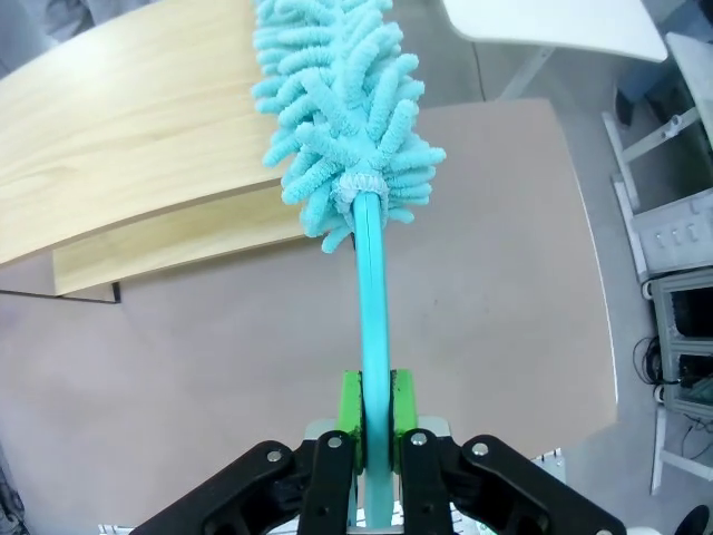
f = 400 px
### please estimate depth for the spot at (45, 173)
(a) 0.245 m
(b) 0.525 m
a

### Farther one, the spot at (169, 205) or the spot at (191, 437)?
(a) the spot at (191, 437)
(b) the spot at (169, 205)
a

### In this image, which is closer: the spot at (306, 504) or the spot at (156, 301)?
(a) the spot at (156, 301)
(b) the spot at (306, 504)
b

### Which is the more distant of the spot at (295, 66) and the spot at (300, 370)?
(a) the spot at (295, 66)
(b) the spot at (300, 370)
b

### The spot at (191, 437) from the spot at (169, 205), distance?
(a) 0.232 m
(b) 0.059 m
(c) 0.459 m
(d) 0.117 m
c

